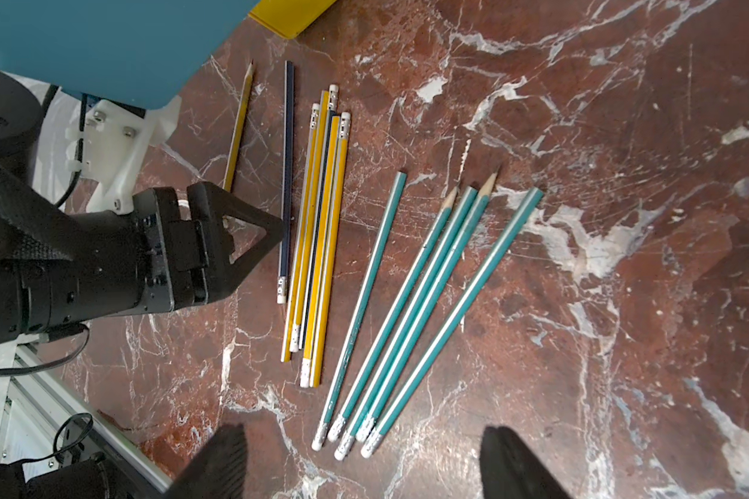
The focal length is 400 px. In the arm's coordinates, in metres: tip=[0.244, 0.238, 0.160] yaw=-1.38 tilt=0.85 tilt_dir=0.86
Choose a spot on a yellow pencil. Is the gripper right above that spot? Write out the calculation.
Yellow pencil: at (317, 339)
Going straight down, the gripper lands at: (525, 353)
Offset right in the picture: about -0.141 m
Offset up in the picture: about -0.003 m
Picture right, in the arm's axes = (cos(yaw), sin(yaw)) = (cos(-1.38), sin(-1.38)) = (0.190, -0.982)
Picture up, in the arm's axes = (-sin(yaw), cos(yaw)) = (0.982, 0.190)
Move = offset right * picture right + offset up * picture up = -0.141 * (0.190, -0.982) + (-0.003) * (0.982, 0.190) = (-0.030, 0.138) m
New position = tip + move = (0.244, 0.238) + (-0.030, 0.138) = (0.214, 0.376) m
Distance to move = sqrt((-0.030)^2 + 0.138^2) = 0.141 m
Lined up (within 0.02 m)? 0.141 >= 0.02, so no
